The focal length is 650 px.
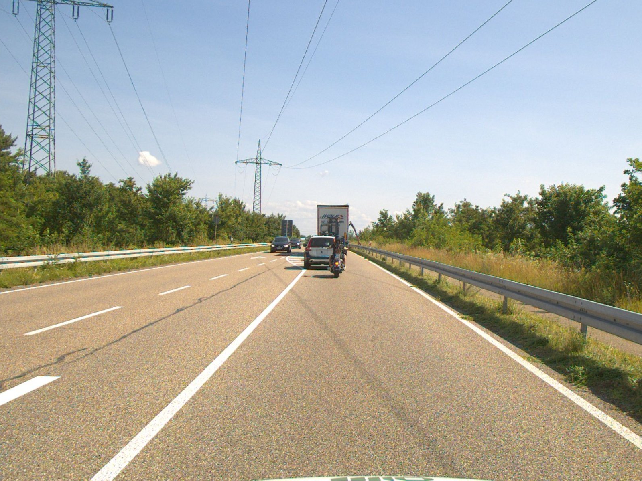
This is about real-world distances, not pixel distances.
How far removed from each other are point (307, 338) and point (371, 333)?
1.15 m

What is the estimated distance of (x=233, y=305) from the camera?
14.3 metres

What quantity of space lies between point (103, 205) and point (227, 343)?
3352 centimetres

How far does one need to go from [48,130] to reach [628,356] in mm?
75142

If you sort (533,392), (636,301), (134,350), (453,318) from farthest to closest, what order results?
1. (636,301)
2. (453,318)
3. (134,350)
4. (533,392)

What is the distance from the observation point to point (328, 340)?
9.67 m

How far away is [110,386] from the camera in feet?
21.4

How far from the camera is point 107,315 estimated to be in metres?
12.5

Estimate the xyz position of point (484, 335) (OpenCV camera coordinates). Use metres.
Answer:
(2.61, 1.45, 10.27)

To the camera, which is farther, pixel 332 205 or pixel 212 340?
pixel 332 205

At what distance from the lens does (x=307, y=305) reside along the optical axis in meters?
14.6

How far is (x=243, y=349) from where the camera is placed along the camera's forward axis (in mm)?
8786

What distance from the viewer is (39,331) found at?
33.5ft

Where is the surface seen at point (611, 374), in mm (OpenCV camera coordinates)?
(3103, 1367, 6807)

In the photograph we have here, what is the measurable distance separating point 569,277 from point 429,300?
706 cm

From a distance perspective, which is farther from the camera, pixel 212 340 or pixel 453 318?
pixel 453 318

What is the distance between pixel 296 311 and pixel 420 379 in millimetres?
6460

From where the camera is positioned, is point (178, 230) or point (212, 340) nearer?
point (212, 340)

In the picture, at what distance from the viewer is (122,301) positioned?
15.0 m

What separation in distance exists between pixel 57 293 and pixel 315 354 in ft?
35.4

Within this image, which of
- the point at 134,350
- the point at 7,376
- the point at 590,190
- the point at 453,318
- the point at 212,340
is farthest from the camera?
the point at 590,190

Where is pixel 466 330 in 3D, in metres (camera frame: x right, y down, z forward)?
(2.45, 1.46, 10.86)

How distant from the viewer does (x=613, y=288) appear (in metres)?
15.1
